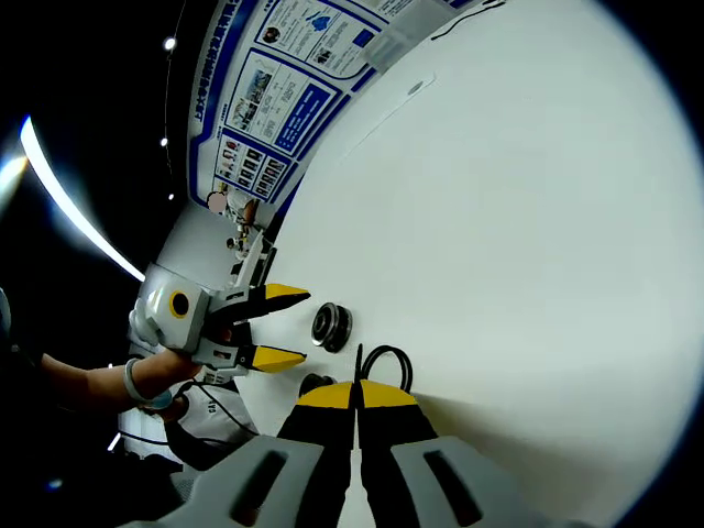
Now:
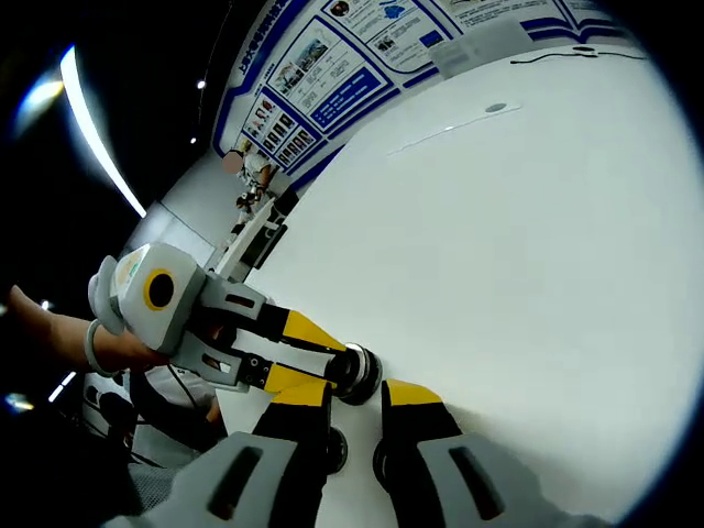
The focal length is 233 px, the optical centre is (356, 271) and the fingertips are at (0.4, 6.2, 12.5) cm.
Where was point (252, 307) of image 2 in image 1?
[243, 295]
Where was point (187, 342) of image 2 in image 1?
[202, 344]
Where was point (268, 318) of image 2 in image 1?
[254, 294]
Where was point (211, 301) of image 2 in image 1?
[216, 307]
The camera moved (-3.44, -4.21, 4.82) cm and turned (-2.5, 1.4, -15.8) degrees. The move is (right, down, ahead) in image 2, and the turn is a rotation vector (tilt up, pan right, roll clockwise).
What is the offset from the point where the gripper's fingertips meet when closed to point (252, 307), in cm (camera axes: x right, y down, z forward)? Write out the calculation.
Same point in image 1: (243, 295)
Lens distortion: small
With the camera's turn undone = (243, 295) rotated by (2.5, -1.4, 15.8) degrees = (235, 252)
Shift in y = 252 - 307 = -55 px
Pixels from centre = 252 - 271 = -19 px
Depth = (focal length * move down - pixels from centre * move ahead) / shift = (233 * (-4.21) - (-19) * 4.82) / (-55) = (-980.93 - (-91.58)) / (-55) = -889.35 / (-55) = 16.2 cm
Right of the camera: about -7.8 cm
Down from the camera: about 2.7 cm
From the fingertips = (right, down, depth) - fingertips = (-7.8, 2.7, 16.2) - (0.4, 6.2, 12.5) = (-8.2, -3.5, 3.7) cm
Between the fingers? no
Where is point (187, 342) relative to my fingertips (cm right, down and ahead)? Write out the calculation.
Same point in image 1: (202, 344)
Lens distortion: too large to triangulate
Depth by eye: about 13.4 cm
Right of the camera: about -12.5 cm
Down from the camera: about 5.3 cm
From the fingertips = (right, down, depth) - fingertips = (-12.5, 5.3, 13.4) - (0.4, 6.2, 12.5) = (-12.9, -0.9, 0.9) cm
Between the fingers? no
